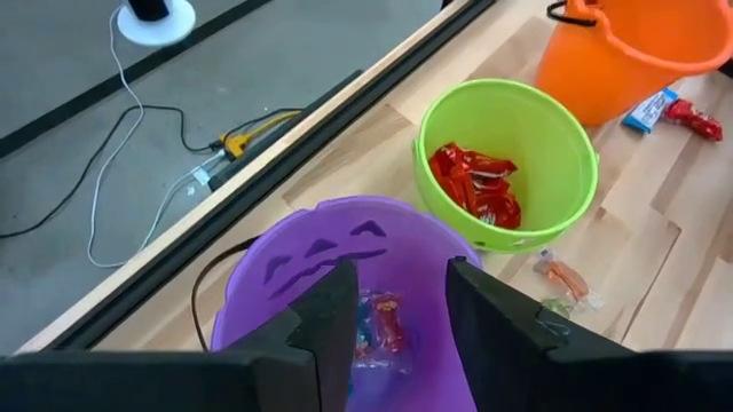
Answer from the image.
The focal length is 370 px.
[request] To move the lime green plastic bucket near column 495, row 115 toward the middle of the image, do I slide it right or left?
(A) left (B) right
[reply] A
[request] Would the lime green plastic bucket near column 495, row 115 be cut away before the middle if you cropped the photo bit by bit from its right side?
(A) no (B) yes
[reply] B
